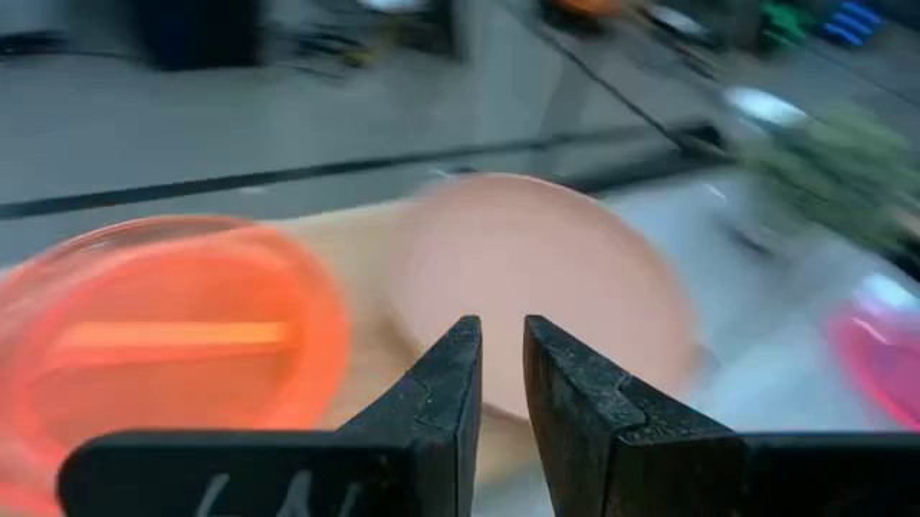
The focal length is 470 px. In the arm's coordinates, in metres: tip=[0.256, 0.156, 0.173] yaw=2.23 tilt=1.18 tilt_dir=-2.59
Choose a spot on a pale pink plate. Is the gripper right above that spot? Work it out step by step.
Pale pink plate: at (515, 250)
Spot straight below the gripper: below the picture
Gap right in the picture ≈ 0.061 m
Gap up in the picture ≈ 0.186 m
Picture right, in the arm's axes = (cos(yaw), sin(yaw)) = (cos(2.23), sin(2.23)) = (-0.612, 0.790)
Picture up, in the arm's axes = (-sin(yaw), cos(yaw)) = (-0.790, -0.612)
Move = gap right × picture right + gap up × picture up = 0.061 × (-0.612, 0.790) + 0.186 × (-0.790, -0.612) = (-0.184, -0.066) m
Goal = tip + move = (0.256, 0.156) + (-0.184, -0.066) = (0.072, 0.090) m
Distance to move = √((-0.184)² + (-0.066)²) = 0.195 m
Lined up (within 0.02 m)? 0.195 ≥ 0.02, so no
